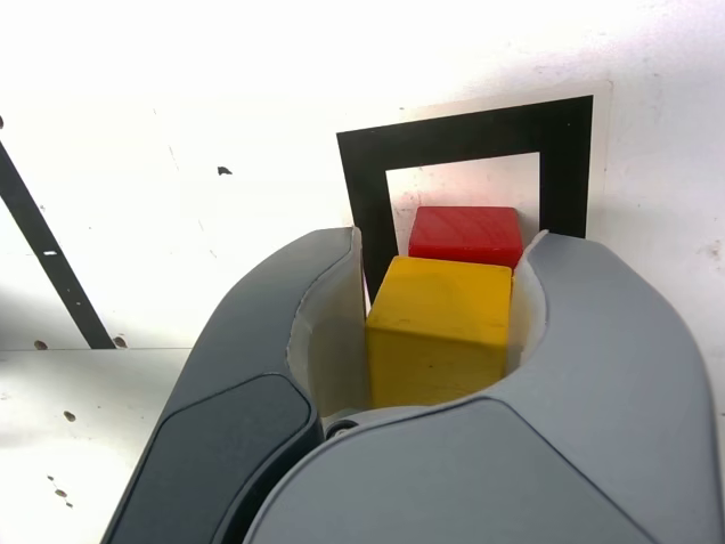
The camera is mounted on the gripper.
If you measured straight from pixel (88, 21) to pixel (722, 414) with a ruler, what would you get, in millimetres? about 337 millimetres
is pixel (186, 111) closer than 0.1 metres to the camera no
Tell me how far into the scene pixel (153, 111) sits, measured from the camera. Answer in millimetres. about 195 millimetres
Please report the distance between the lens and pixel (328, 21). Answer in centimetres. about 16.5 centimetres
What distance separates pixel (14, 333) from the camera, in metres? about 0.289 metres
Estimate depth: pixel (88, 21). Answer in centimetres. about 18.2 centimetres
